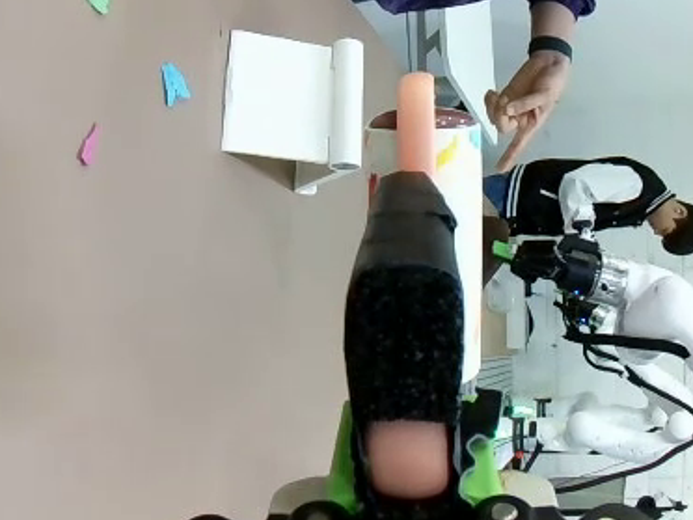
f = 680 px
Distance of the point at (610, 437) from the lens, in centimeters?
~207.2 cm

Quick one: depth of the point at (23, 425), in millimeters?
~317 mm

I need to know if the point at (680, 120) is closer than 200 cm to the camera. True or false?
false

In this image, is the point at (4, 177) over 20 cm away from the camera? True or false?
true

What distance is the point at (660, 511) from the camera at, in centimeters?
~229.2 cm

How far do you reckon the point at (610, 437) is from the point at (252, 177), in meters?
~1.909 m

